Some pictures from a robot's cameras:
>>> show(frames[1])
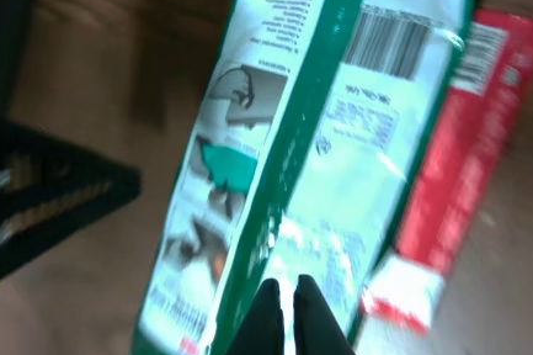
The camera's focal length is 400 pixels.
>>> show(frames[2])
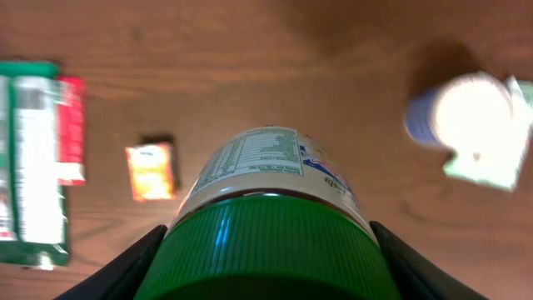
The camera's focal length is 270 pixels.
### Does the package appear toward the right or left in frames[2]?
left

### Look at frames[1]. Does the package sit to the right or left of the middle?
right

